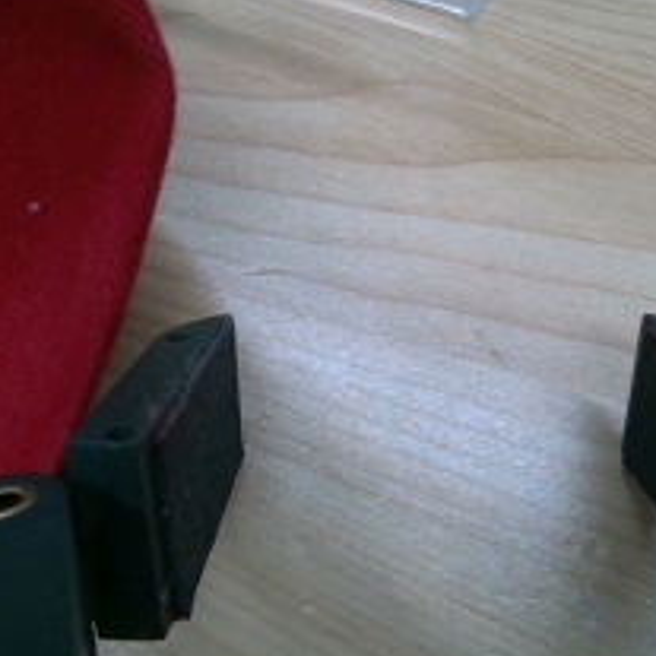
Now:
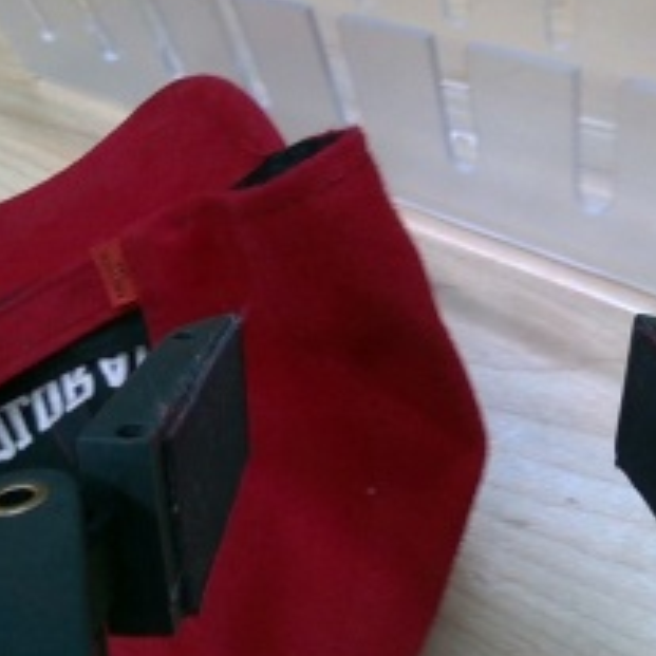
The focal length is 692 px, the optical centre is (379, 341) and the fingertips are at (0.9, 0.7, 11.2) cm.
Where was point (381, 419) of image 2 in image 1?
[55, 116]
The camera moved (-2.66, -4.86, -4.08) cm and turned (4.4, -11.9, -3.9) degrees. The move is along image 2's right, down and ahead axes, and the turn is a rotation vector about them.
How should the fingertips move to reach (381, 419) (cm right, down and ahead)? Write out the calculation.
In image 1: (55, 116)
Lens distortion: small
Corrected for the turn = (55, 116) rotated by (-4.4, 11.9, 3.9) degrees = (234, 172)
Disparity in y = 172 − 419 = -247 px
Pixels from centre = 172 − 341 = -169 px
Depth = (focal length × move down − pixels from centre × move ahead) ÷ disparity = (692 × (-4.86) − (-169) × (-4.08)) ÷ (-247) = (-3363.12 − 689.52) ÷ (-247) = -4052.64 ÷ (-247) = 16.4 cm
Right of the camera = (x − centre x) × depth ÷ focal length = (381 − 379) × 16.4 ÷ 692 = 0.0 cm
Down from the camera = (y − centre y) × depth ÷ focal length = (419 − 341) × 16.4 ÷ 692 = 1.8 cm
Offset = (right, down, depth) − fingertips = (0.0, 1.8, 16.4) − (0.9, 0.7, 11.2) = (-0.9, 1.1, 5.2) cm
Would closing now pinch that exact spot? no
